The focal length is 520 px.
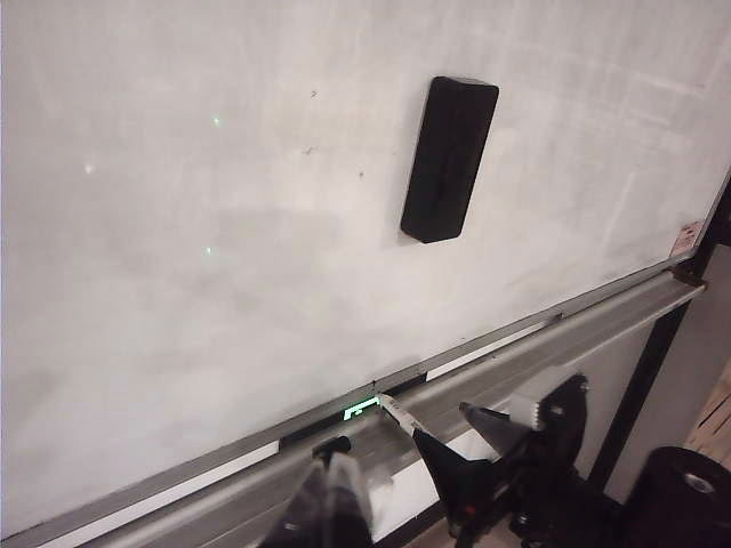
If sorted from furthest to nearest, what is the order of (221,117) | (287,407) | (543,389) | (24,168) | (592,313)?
(592,313) → (287,407) → (543,389) → (221,117) → (24,168)

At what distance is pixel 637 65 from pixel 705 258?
0.624 meters

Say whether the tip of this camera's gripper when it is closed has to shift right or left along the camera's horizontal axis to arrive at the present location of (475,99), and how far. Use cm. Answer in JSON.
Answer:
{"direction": "right", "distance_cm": 8.0}

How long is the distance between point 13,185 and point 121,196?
47mm

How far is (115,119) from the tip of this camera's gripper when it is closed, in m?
0.220

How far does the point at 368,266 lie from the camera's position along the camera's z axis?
417 mm

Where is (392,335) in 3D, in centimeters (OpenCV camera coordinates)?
(1.6, 5.6, 48.7)

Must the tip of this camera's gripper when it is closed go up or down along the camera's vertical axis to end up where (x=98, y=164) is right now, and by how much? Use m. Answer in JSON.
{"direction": "up", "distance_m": 0.091}

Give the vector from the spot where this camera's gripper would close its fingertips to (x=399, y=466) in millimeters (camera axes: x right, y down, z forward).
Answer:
(31, 133, 371)

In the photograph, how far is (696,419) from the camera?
112.2 cm

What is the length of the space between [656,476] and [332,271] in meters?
0.256

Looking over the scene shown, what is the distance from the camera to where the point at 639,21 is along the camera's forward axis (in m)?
0.505

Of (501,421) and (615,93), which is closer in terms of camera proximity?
(501,421)

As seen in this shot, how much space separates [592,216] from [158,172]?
54.1cm

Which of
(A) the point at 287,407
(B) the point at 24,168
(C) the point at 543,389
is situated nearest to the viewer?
(B) the point at 24,168

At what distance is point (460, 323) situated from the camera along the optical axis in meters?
0.566

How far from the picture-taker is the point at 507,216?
20.47 inches

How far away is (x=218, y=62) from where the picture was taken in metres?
0.266

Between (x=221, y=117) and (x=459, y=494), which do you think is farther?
(x=459, y=494)

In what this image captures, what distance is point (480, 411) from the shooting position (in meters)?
0.464

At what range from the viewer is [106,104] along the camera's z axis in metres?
0.241

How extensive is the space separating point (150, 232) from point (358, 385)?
26.6 centimetres

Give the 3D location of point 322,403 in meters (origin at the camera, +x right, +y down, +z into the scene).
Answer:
(-0.047, 0.116, 0.468)

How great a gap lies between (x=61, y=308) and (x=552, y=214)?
0.482 meters

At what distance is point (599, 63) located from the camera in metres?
0.493

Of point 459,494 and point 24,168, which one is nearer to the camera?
point 24,168

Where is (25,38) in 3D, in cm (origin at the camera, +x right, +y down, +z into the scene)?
(-14.2, -9.6, 21.0)
